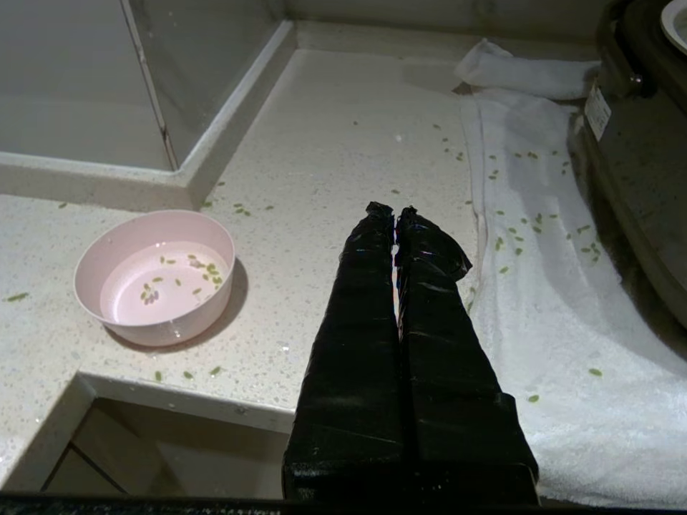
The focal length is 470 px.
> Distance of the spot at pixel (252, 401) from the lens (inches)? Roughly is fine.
13 inches.
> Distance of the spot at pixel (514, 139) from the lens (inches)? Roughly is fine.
22 inches.
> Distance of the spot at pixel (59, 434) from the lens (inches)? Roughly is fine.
13 inches.
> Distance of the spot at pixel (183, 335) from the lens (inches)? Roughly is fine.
14 inches.
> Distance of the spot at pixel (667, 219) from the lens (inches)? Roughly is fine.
13 inches.
